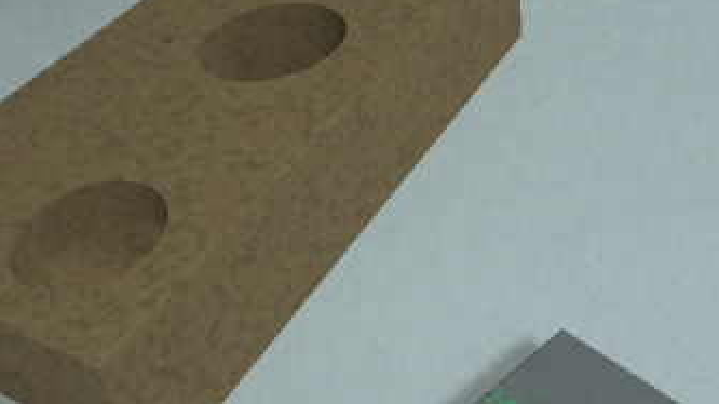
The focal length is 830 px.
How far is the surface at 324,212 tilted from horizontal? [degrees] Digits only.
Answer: 90
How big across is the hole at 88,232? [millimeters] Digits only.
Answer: 39
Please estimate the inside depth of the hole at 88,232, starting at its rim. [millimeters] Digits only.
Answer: 14
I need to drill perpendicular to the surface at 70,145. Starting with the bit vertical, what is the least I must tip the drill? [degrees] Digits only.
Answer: 0
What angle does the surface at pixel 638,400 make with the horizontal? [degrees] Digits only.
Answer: 0
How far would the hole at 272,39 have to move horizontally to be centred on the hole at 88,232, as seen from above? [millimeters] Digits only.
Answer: 89
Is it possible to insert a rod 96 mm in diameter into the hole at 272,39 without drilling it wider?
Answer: No
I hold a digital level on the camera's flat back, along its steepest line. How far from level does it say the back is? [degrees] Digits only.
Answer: 51
